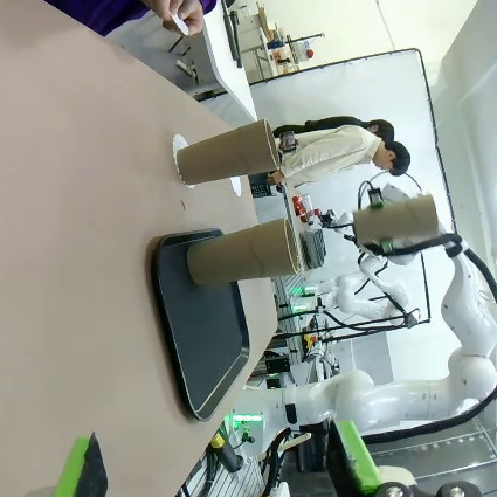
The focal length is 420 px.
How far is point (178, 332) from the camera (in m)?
0.561
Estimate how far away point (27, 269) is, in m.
0.315
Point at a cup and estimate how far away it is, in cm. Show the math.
Location: (243, 151)
Edge pixels: (220, 135), (234, 176)
Size in pixels = sqrt((234 - 220)**2 + (176 - 135)**2) = 43 px
True size ~ 7.1 cm
Distance = focal length * true size / size in pixels = 420 * 7.1 / 43 = 69.3 cm
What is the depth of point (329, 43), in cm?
365.8
